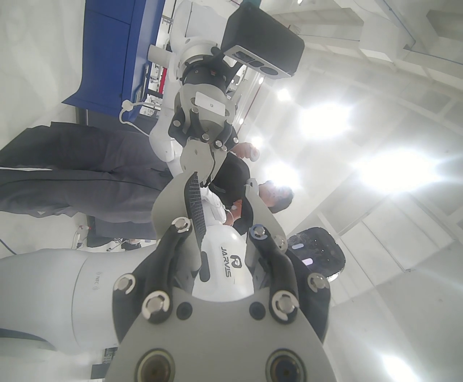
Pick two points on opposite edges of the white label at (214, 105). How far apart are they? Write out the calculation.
True size ≈ 3.9 cm
Edges: (195, 97), (225, 110)
Size in pixels = √((225 − 195)² + (110 − 97)²) = 33 px
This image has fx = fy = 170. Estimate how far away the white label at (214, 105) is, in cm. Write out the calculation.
Distance from the camera = focal length × true size / size in pixels = 170 × 3.9 / 33 = 20.1 cm
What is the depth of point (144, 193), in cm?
74.2
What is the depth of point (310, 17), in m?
5.131
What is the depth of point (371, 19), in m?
3.317
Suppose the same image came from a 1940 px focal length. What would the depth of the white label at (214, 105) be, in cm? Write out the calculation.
Distance from the camera = focal length × true size / size in pixels = 1940 × 3.9 / 33 = 229.3 cm
